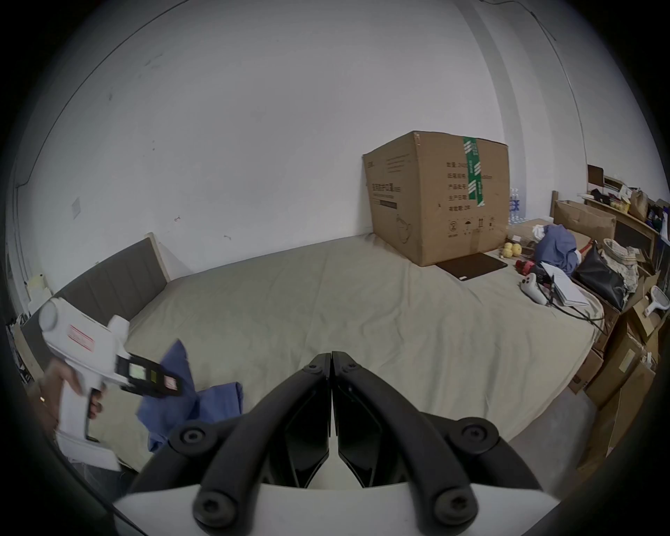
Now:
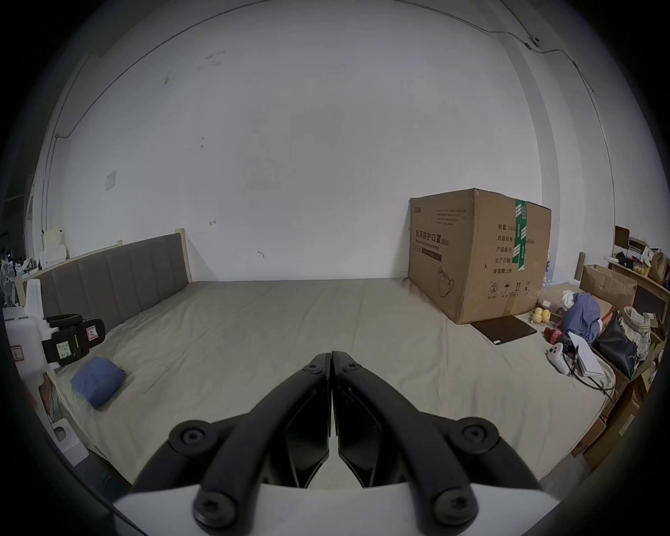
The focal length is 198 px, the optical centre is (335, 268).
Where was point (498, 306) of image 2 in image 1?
[462, 245]
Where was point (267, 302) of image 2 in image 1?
[238, 280]
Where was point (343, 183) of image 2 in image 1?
[292, 153]
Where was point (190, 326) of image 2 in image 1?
[172, 319]
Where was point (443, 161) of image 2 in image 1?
[391, 114]
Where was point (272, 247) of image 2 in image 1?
[236, 228]
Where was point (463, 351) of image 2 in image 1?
[426, 291]
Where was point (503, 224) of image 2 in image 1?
[451, 162]
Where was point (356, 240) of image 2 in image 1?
[315, 205]
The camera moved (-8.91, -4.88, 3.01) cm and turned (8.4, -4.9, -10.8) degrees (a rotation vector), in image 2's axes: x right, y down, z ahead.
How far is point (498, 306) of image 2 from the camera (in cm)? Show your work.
Match in image 1: (462, 245)
Lens distortion: too large to triangulate
Depth ≈ 62.9 cm
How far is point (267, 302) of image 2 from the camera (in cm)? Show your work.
Match in image 1: (238, 280)
Lens distortion: too large to triangulate
Depth ≈ 87.9 cm
